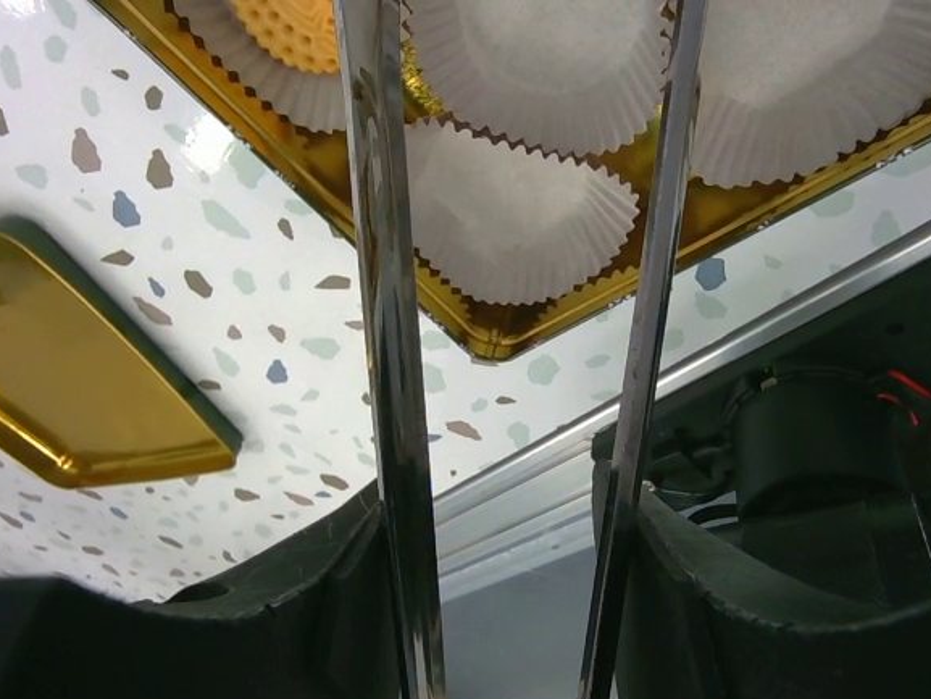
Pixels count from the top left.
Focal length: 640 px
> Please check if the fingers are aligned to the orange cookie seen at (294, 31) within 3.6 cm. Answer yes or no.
no
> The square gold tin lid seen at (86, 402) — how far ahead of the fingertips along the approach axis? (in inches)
about 6.3 in
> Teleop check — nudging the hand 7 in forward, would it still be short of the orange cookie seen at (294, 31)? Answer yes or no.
no
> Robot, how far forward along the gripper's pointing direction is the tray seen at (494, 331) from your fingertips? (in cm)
about 9.0 cm
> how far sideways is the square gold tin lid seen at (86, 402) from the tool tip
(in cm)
26.0 cm to the left
